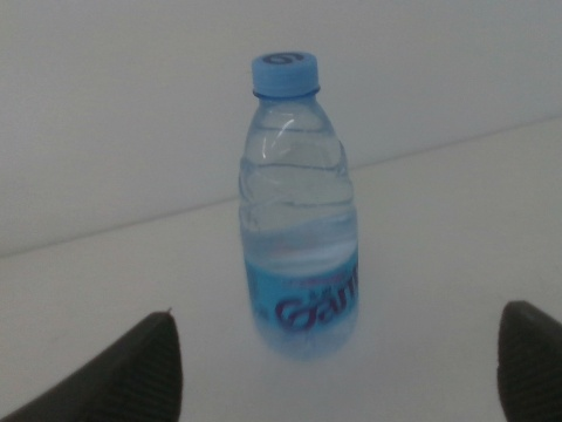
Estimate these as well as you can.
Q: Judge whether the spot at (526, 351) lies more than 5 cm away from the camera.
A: yes
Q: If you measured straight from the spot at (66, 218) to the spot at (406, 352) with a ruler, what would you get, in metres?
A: They're about 0.30 m apart.
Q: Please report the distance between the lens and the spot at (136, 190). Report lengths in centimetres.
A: Around 47 cm.
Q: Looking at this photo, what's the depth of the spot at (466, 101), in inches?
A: The spot at (466, 101) sits about 21 in away.
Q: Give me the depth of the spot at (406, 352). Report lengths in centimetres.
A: That's 31 cm.
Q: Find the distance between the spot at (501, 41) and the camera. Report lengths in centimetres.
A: About 52 cm from the camera.
